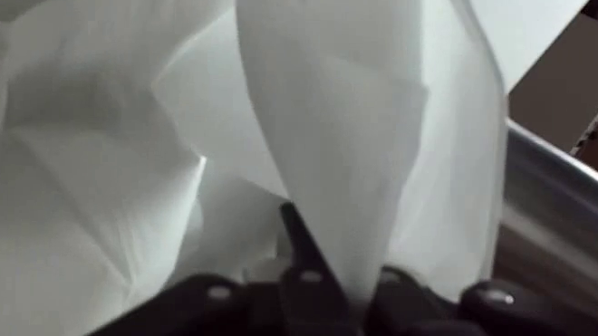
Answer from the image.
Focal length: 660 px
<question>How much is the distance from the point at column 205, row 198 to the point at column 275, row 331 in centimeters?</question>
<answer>19.9 cm</answer>
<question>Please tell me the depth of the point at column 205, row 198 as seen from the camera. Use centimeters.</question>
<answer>31.5 cm</answer>
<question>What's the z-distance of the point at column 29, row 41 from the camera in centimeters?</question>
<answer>17.5 cm</answer>
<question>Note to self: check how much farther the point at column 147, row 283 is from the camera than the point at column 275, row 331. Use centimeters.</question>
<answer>13.7 cm</answer>
